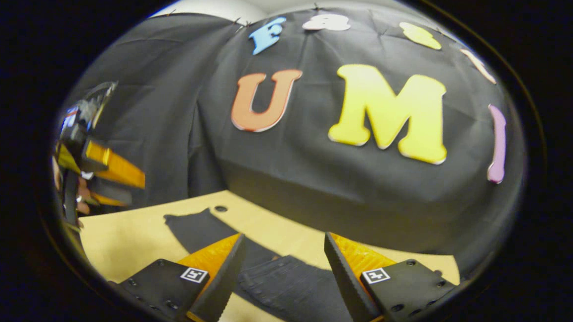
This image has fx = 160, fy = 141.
(1) Estimate depth: the surface at [247, 96].
[a] 639 mm [b] 1358 mm [c] 301 mm
Solution: [a]
(2) Check whether the distance from the camera to the surface at [227, 185] exceeds 2000 mm.
[a] No [b] Yes
Solution: [a]
(3) Looking at this photo, would you say the surface at [365, 98] is nearer to the camera than the surface at [268, 108]?
[a] No [b] Yes
Solution: [b]
